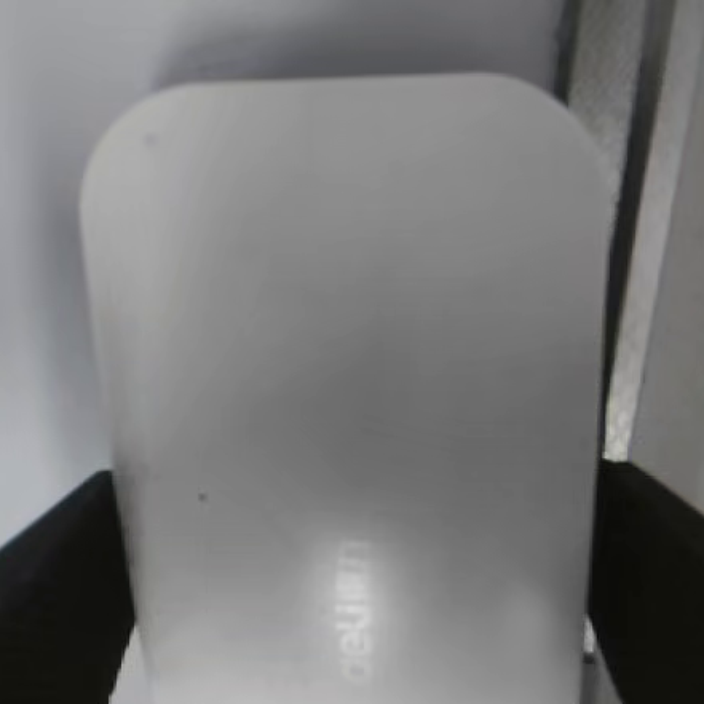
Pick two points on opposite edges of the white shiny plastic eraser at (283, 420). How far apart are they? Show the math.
Actual size ~ 6.0 cm
Opposite edges: (112, 420), (596, 420)
Apparent size = 596 - 112 = 484 px
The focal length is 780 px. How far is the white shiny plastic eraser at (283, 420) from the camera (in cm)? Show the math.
Distance = focal length * actual size / apparent size = 780 * 6.0 / 484 = 9.7 cm
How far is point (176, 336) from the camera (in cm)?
9.4
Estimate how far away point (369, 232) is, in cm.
9.0
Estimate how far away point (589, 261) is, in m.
0.09
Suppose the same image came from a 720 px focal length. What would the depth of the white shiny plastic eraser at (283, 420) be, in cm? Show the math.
Distance = focal length * actual size / apparent size = 720 * 6.0 / 484 = 8.9 cm
